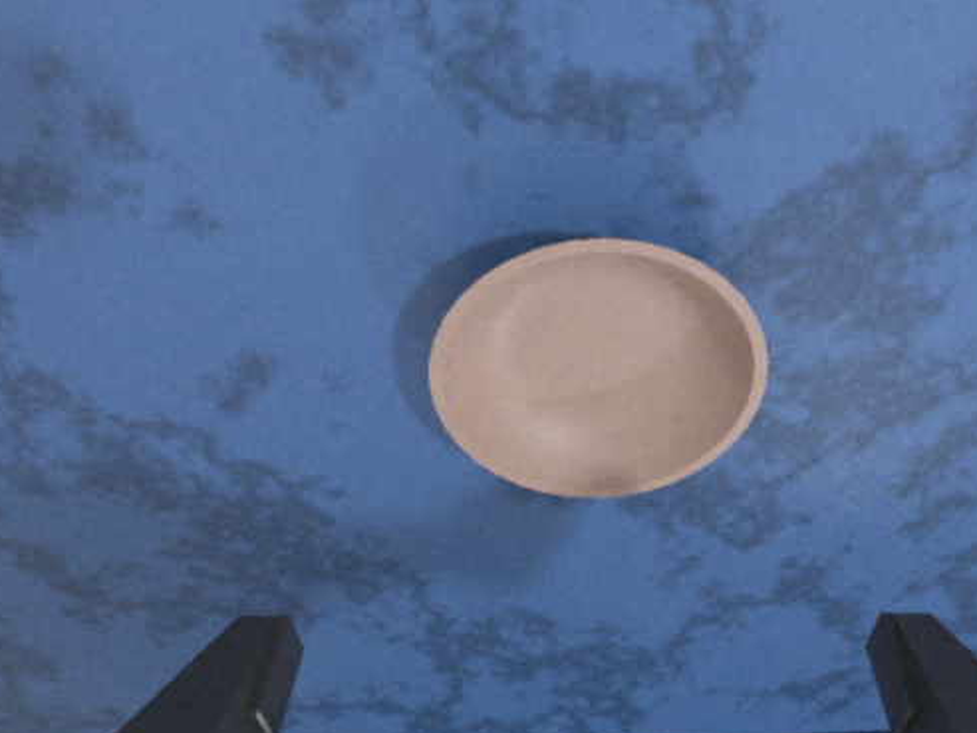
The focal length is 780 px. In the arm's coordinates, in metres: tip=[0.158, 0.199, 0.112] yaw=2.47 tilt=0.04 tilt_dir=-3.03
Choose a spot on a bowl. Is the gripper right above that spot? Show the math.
Bowl: at (598, 368)
Going straight down, the gripper lands at: (576, 347)
Gap right in the picture ≈ 0.006 m
Gap up in the picture ≈ -0.007 m
Picture right, in the arm's axes = (cos(yaw), sin(yaw)) = (cos(2.47), sin(2.47)) = (-0.783, 0.622)
Picture up, in the arm's axes = (-sin(yaw), cos(yaw)) = (-0.622, -0.783)
Move = gap right · picture right + gap up · picture up = 0.006 · (-0.783, 0.622) + (-0.007) · (-0.622, -0.783) = (0.000, 0.009) m
Goal = tip + move = (0.158, 0.199) + (0.000, 0.009) = (0.158, 0.208) m
Length of the move = √(0.000² + 0.009²) = 0.009 m
Lined up (within 0.02 m)? 0.009 < 0.02, so yes
